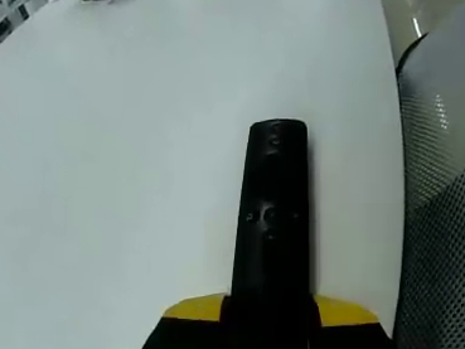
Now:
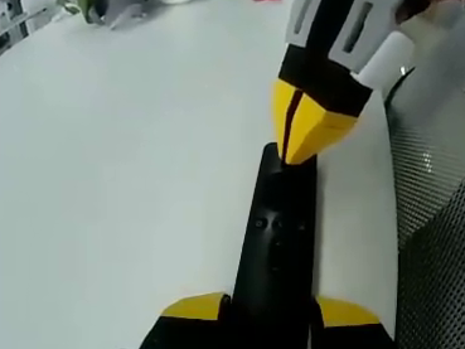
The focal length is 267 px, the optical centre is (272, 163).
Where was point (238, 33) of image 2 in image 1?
out of view
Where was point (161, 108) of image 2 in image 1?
[157, 87]
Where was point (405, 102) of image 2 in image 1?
[417, 68]
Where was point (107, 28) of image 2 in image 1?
[104, 3]
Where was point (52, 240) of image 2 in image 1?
[57, 235]
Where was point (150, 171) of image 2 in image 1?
[146, 158]
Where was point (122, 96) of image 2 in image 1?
[119, 76]
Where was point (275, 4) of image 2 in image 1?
out of view
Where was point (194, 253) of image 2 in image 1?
[191, 244]
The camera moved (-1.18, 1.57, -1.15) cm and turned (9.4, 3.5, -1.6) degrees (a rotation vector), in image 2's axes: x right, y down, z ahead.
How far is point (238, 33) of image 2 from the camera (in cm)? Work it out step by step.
Match in image 1: out of view, so can't triangulate
Depth by eye ≈ 37.3 cm
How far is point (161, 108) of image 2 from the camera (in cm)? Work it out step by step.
Match in image 1: (157, 87)
Lens distortion: too large to triangulate
Depth by eye ≈ 23.4 cm
